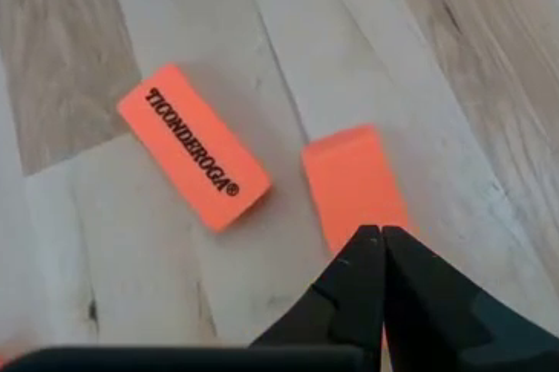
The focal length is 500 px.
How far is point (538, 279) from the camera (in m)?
0.128
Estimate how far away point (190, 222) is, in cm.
14.6
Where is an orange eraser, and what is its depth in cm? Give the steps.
Location: (213, 169)
Endpoints: (164, 169), (223, 124)
Apparent size = √((223 - 164)² + (169 - 124)²) = 74 px
True size ≈ 2.1 cm
Distance from the camera = focal length × true size / apparent size = 500 × 2.1 / 74 = 14.2 cm
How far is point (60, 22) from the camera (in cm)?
17.2
